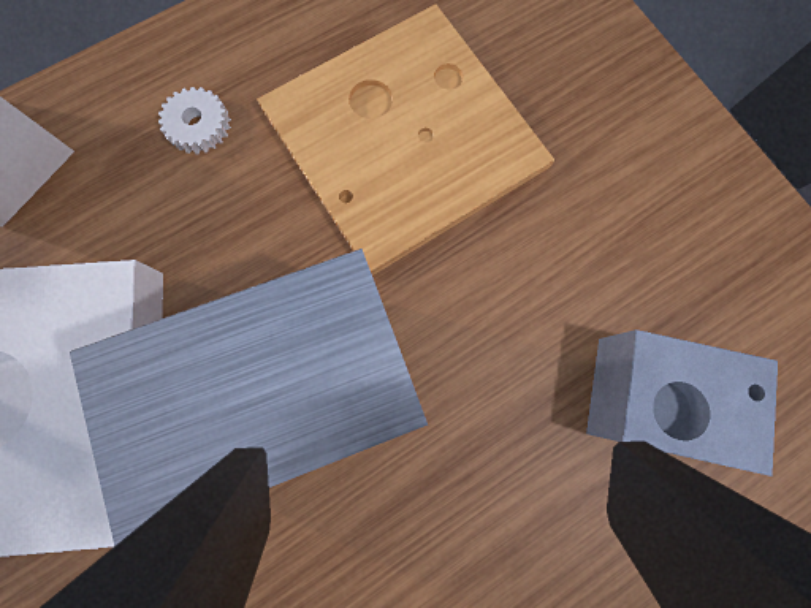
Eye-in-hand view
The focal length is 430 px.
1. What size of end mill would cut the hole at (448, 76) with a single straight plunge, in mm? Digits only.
17
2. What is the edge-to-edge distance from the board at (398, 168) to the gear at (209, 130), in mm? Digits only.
19
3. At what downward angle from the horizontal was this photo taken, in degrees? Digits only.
79
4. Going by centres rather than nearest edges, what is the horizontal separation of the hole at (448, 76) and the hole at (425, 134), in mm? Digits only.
41
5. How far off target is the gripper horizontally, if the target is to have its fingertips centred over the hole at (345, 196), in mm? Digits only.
129
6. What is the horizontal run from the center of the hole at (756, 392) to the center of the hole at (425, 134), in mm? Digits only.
206
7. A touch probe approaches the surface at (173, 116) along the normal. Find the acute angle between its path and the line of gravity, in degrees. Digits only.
1
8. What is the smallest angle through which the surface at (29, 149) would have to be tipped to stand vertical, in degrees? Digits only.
0
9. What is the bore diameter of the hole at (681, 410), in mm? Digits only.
26
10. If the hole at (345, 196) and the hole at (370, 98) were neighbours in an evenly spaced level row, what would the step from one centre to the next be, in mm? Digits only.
63
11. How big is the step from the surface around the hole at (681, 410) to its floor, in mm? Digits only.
13
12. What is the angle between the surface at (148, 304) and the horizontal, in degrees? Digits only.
90
